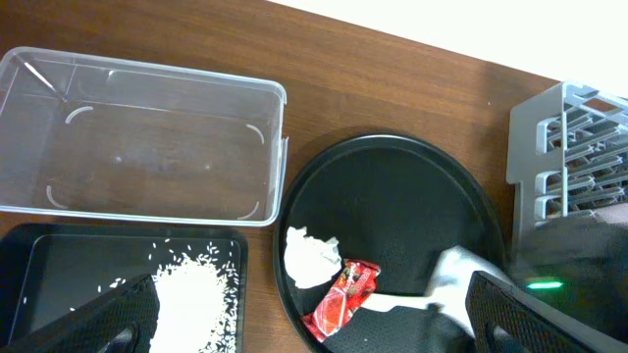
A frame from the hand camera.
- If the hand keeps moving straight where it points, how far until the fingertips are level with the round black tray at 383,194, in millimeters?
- Around 370 mm
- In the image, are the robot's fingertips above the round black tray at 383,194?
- No
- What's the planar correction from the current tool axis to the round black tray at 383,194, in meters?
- Right: 0.103 m, then down: 0.175 m
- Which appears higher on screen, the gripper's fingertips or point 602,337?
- The gripper's fingertips
